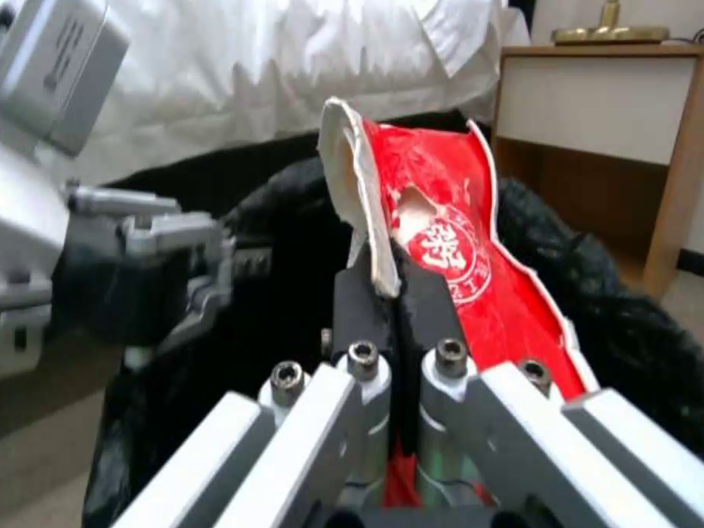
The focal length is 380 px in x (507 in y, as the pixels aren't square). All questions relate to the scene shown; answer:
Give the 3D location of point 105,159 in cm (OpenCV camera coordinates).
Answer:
(-29.4, -9.3, 44.4)

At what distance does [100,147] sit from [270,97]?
9.31 inches

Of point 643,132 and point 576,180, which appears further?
point 576,180

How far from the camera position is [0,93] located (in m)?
0.119

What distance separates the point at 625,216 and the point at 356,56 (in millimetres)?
853

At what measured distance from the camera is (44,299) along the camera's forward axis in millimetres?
118

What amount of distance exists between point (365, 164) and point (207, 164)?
20.58 inches

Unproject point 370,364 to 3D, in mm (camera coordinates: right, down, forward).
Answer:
(4, 18, 90)

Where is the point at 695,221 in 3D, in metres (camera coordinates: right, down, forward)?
(0.914, -0.085, 1.006)

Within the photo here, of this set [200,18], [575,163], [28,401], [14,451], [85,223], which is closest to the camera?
[85,223]

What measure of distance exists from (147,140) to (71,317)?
0.407 meters

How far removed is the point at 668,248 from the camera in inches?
33.51

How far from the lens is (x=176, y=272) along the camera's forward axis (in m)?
0.146

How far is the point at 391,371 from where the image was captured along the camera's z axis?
9.8 centimetres

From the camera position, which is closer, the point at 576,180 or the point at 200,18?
the point at 200,18

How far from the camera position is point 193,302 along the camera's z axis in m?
0.161

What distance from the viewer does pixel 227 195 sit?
2.060ft

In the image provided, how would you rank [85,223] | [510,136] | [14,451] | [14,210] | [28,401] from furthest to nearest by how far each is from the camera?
1. [510,136]
2. [28,401]
3. [14,451]
4. [85,223]
5. [14,210]

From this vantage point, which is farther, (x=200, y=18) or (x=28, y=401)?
(x=28, y=401)

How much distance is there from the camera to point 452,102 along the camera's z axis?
0.877 meters

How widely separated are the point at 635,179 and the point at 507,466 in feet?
3.968

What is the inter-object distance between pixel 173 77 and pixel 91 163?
12.6cm

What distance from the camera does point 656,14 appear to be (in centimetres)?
101.2
